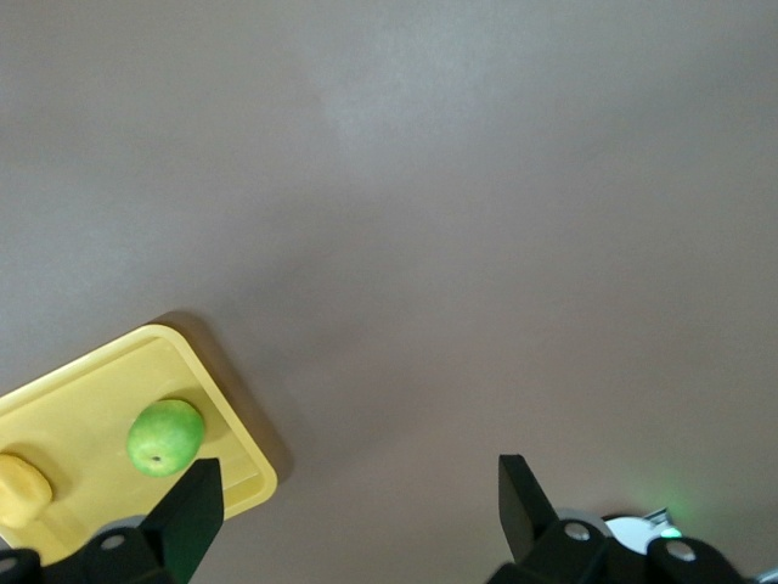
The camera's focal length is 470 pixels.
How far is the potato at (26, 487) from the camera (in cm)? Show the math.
Physical size ≈ 7.2 cm
Edge pixels: (26, 462), (26, 523)
Size in pixels = 523 - 462 = 61 px
Depth = focal length · physical size / size in pixels = 470 · 7.2 / 61 = 55.5 cm
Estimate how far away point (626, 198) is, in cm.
54.0
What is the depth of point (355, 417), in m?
0.60
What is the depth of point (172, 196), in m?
0.50
